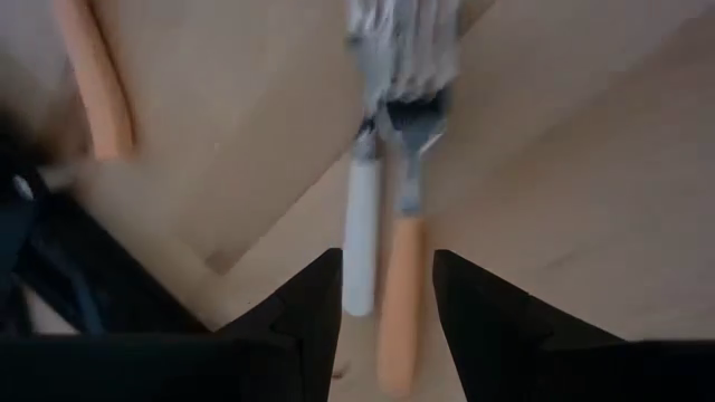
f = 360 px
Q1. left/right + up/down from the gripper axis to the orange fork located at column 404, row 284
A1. Right: 0.5 in; down: 1.7 in

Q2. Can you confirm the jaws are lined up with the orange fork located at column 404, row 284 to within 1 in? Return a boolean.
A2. False

